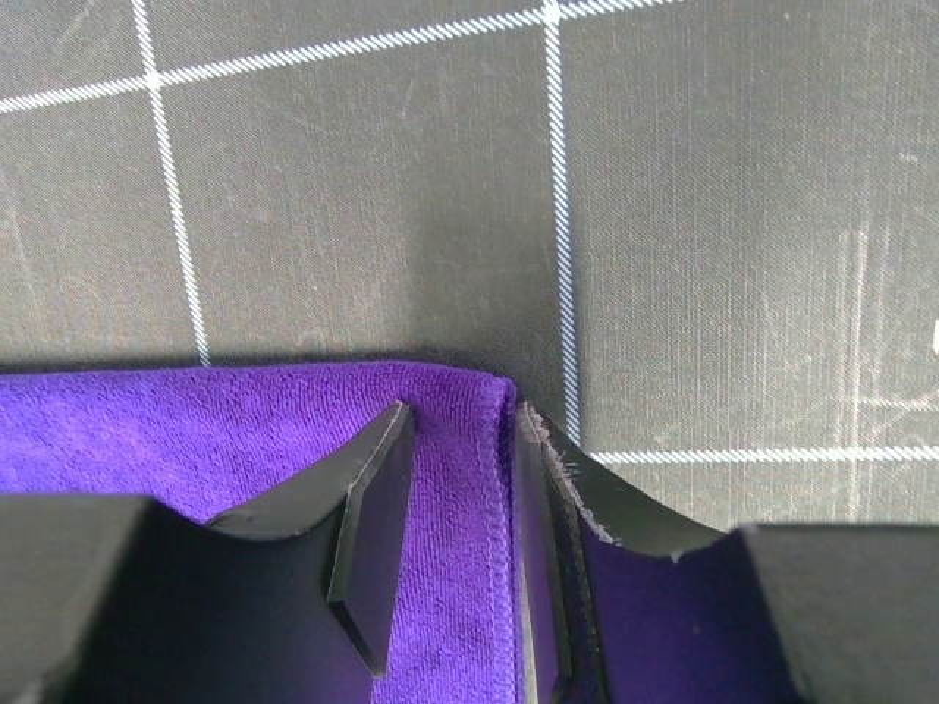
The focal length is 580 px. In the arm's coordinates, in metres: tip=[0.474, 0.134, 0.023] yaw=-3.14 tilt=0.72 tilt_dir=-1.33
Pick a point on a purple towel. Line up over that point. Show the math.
Purple towel: pixel (197, 439)
Where the gripper would land: (460, 420)
Offset right in the image ≈ -0.076 m
Offset up in the image ≈ -0.010 m
Image right, in the arm's axes = (cos(yaw), sin(yaw)) = (cos(-3.14), sin(-3.14)) = (-1.000, -0.002)
Image up, in the arm's axes = (-sin(yaw), cos(yaw)) = (0.002, -1.000)
Move = offset right × image right + offset up × image up = -0.076 × (-1.000, -0.002) + (-0.010) × (0.002, -1.000) = (0.076, 0.010) m
Goal = tip + move = (0.474, 0.134) + (0.076, 0.010) = (0.550, 0.144) m
Distance to move = √(0.076² + 0.010²) = 0.077 m
Lined up to begin with (within 0.02 m)? 0.077 ≥ 0.02, so no
